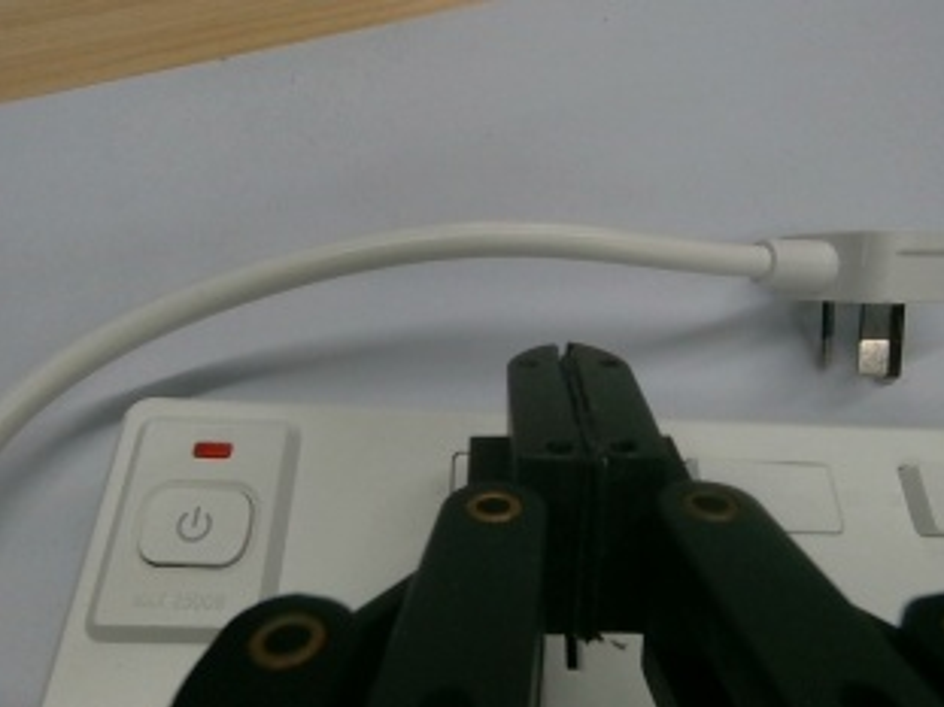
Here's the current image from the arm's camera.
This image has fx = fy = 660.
Q1. How far into the scene is the power strip at (268, 499), counting from the camera? Tell me briefly.
A1. The camera is 11.5 cm from the power strip at (268, 499).

Q2. Please work out how wide the power button at (198, 520) is. Tell me briefly.
A2. I'd put it at 1.8 cm.

Q3. depth of the plug at (918, 265)
Tell me briefly.
A3. About 14.3 cm from the camera.

Q4. How far does the power button at (198, 520) lie from the point of view of this shot? Tell me briefly.
A4. The camera is 11.2 cm from the power button at (198, 520).

